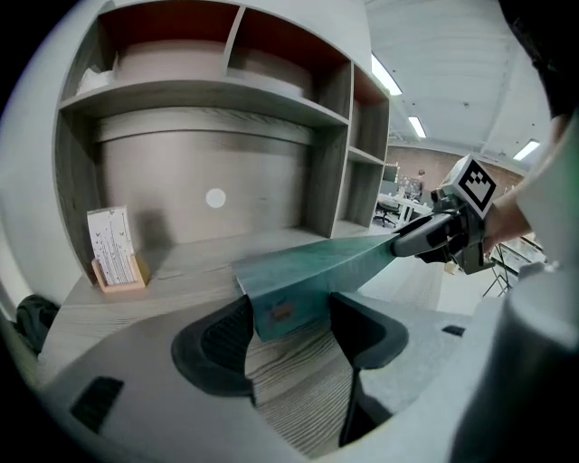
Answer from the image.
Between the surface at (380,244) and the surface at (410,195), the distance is 2848mm.
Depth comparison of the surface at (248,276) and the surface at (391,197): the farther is the surface at (391,197).
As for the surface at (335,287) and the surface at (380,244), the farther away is the surface at (380,244).
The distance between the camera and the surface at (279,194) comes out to 404mm.
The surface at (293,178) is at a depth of 408mm.
